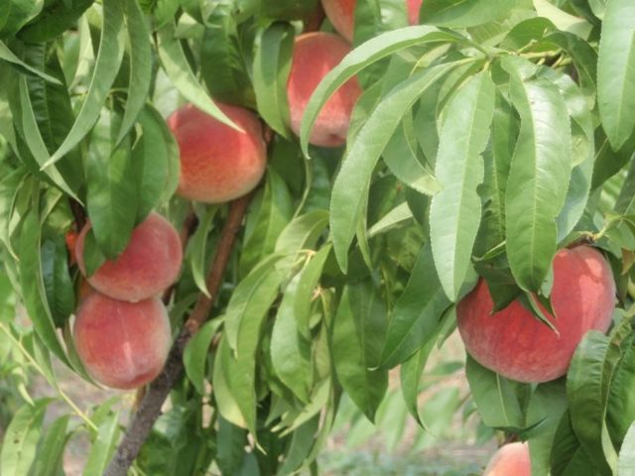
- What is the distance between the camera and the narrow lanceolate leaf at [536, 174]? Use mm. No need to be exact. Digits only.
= 790
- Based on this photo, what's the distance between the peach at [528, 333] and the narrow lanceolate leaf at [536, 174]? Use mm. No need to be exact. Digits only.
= 178
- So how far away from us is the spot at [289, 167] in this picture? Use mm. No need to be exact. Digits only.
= 1211
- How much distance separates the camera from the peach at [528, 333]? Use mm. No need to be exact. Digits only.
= 950
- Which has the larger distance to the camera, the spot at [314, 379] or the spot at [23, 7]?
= spot at [314, 379]
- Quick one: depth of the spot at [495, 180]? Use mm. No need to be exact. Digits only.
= 845
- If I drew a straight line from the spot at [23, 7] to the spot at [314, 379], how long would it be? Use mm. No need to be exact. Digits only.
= 351
